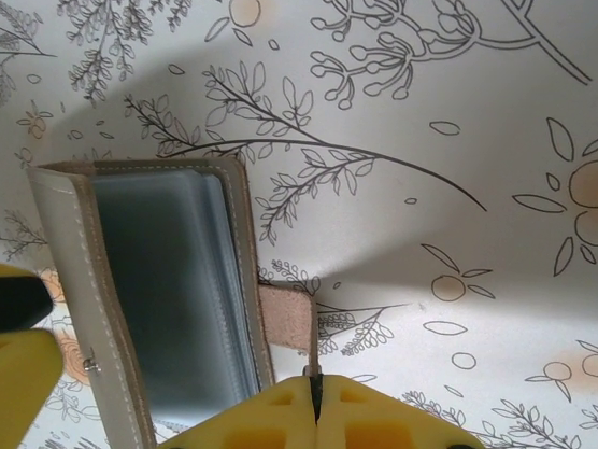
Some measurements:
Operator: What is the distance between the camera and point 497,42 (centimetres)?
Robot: 8.8 cm
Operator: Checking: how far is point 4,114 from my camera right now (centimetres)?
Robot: 16.0 cm
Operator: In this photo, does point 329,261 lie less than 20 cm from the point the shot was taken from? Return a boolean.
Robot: true
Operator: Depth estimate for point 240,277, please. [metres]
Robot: 0.130 m
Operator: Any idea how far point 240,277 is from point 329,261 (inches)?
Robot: 1.1 in
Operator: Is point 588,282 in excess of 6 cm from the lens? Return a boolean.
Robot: true
